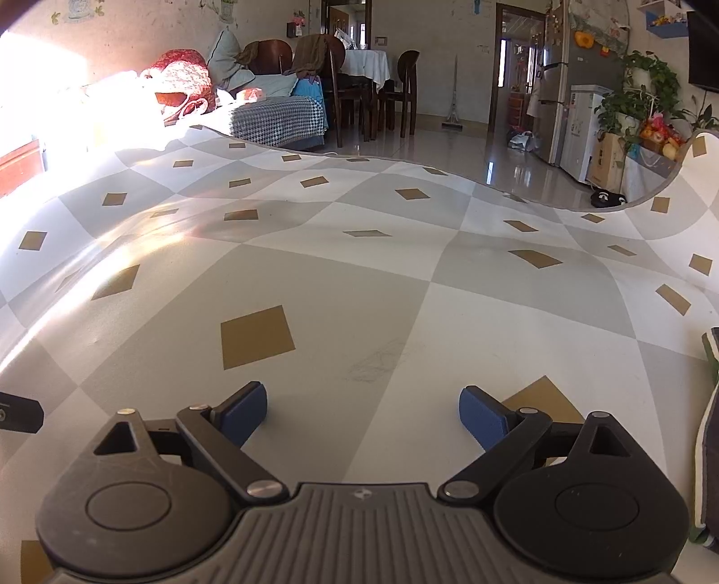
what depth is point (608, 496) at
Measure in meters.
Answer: That's 0.045 m.
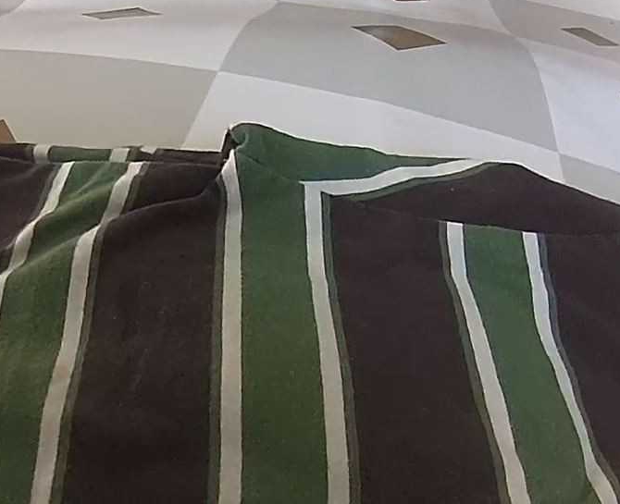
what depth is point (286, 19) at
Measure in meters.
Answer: That's 0.416 m.
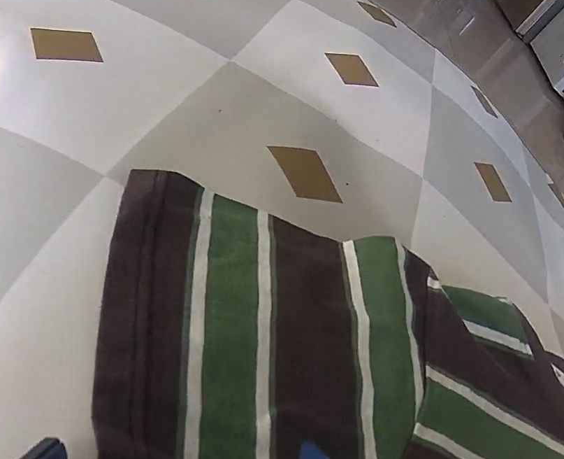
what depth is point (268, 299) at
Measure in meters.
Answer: That's 0.221 m.
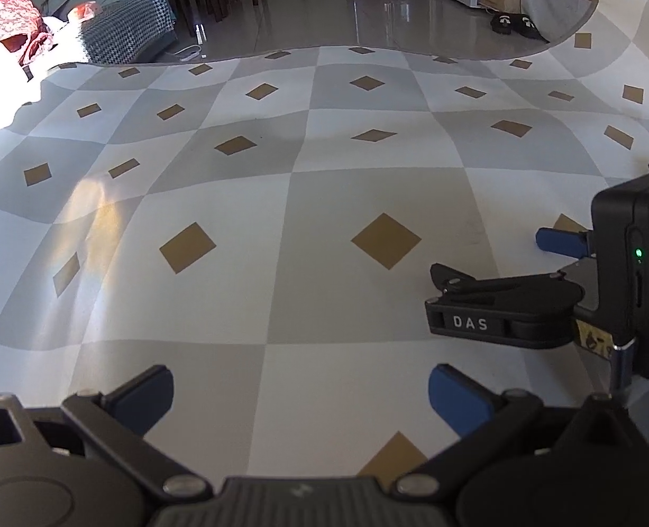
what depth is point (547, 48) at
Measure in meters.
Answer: That's 0.691 m.
